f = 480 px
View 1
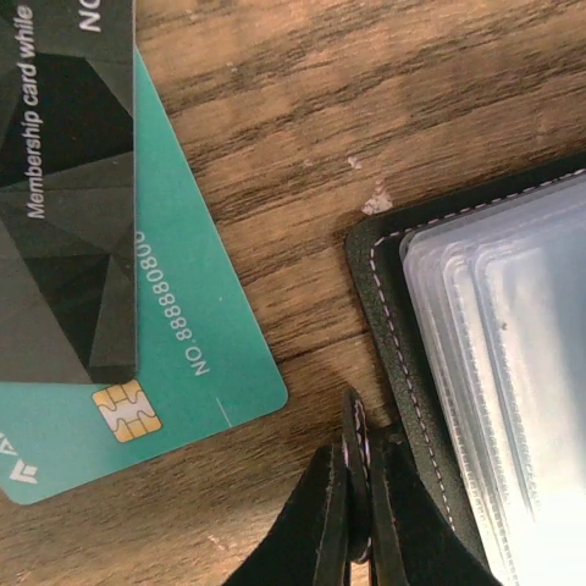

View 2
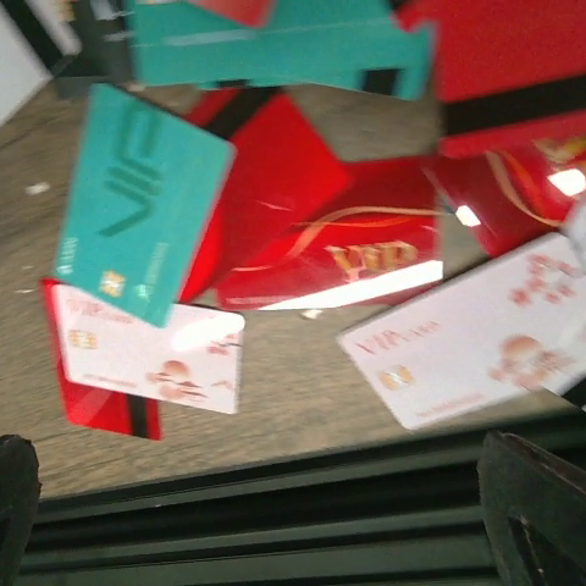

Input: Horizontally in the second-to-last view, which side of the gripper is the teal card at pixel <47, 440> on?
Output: Left
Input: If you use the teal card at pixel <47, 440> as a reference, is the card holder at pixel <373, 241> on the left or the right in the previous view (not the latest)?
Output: Right
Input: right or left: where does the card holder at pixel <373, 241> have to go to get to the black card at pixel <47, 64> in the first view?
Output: Left
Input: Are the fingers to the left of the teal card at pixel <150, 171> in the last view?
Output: No
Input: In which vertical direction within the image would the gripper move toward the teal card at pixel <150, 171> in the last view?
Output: Up
